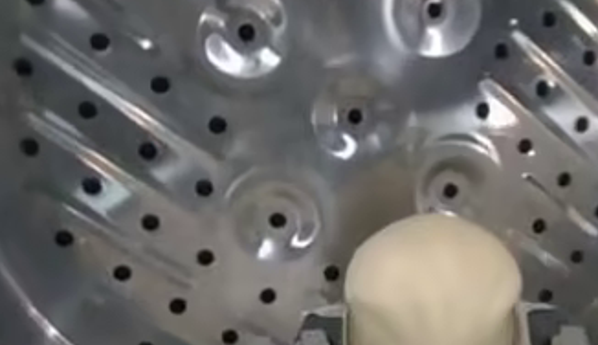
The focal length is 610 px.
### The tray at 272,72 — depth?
Measured from the camera, the tray at 272,72 is 23.6 centimeters away.

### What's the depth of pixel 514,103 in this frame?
The distance from the camera to pixel 514,103 is 24.1 centimeters.

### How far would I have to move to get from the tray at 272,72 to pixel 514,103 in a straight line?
As the crow flies, the tray at 272,72 to pixel 514,103 is 9.9 centimeters.

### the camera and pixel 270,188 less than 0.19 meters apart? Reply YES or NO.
NO

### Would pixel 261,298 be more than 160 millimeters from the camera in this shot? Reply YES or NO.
YES

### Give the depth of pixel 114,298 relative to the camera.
The depth of pixel 114,298 is 25.1 centimeters.

